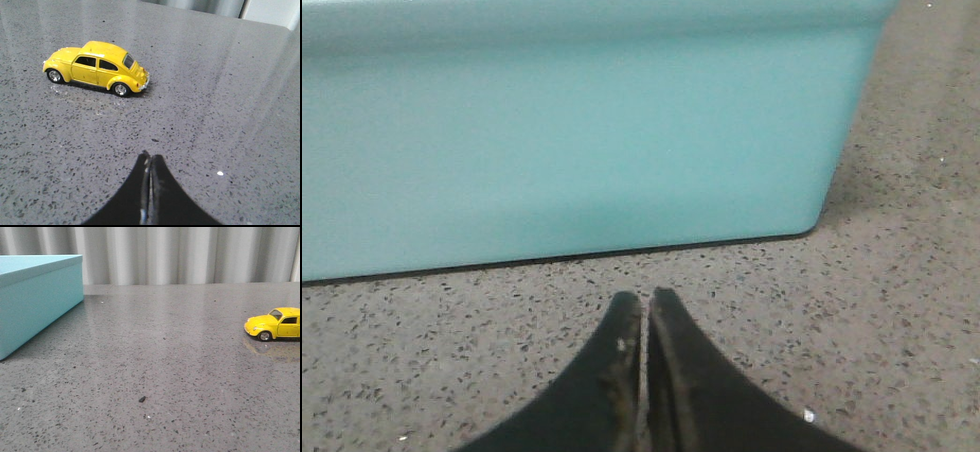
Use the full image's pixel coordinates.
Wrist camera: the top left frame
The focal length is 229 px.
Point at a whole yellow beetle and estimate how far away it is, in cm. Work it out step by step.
Location: (96, 68)
Edge pixels: (49, 56), (149, 76)
Apparent size = sqrt((149 - 49)^2 + (76 - 56)^2) = 102 px
Physical size: about 10.5 cm
Depth = focal length * physical size / apparent size = 229 * 10.5 / 102 = 23.6 cm
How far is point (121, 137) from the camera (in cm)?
19.2
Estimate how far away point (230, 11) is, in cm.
58.8
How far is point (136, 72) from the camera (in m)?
0.24
